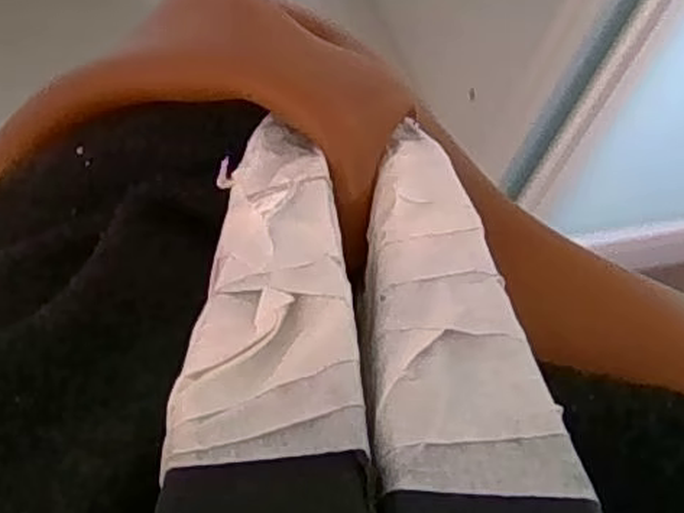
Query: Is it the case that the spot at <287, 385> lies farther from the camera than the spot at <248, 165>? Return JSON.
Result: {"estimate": false}
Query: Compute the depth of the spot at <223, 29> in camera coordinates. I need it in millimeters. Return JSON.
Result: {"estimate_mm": 131}
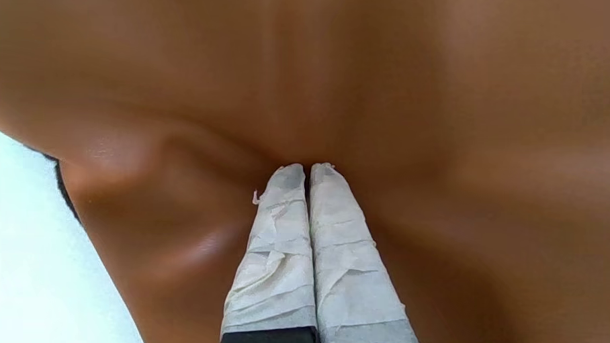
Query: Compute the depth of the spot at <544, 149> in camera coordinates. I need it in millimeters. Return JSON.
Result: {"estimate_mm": 128}
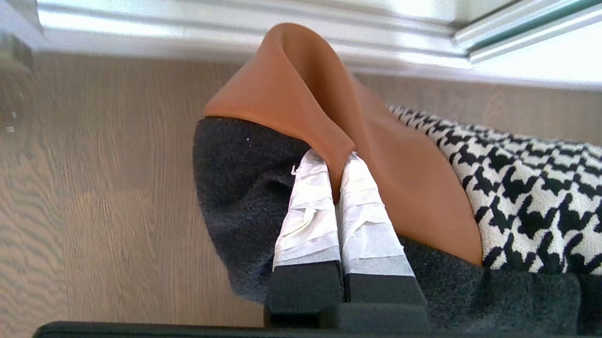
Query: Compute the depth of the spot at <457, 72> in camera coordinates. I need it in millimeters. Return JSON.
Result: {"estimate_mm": 617}
